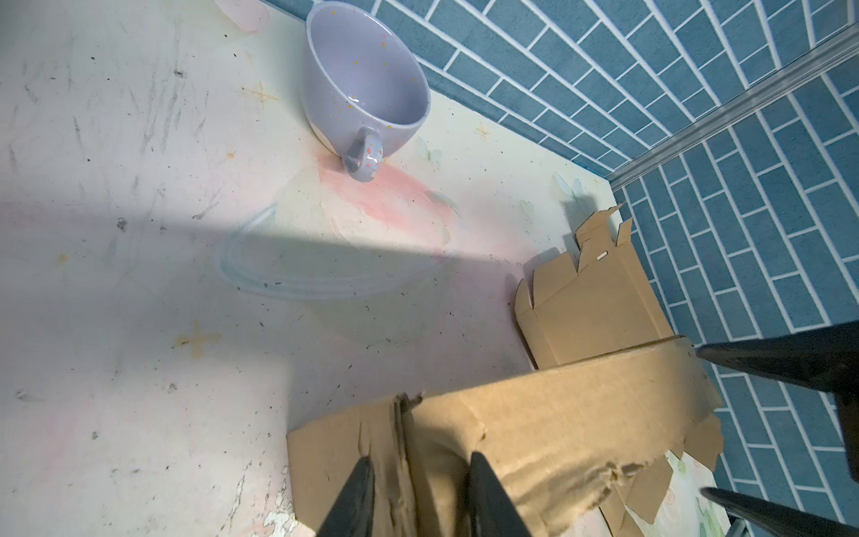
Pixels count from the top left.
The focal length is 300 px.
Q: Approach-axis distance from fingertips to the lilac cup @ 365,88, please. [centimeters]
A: 32.3
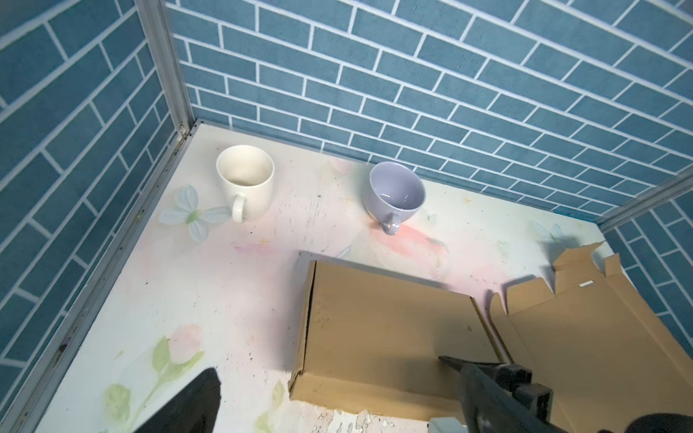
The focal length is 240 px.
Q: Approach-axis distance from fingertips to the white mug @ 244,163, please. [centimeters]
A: 35.5
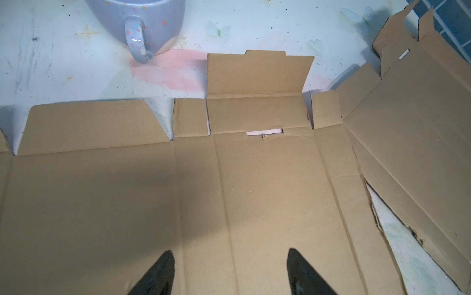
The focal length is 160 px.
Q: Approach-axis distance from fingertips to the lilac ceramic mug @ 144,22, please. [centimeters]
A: 16.4
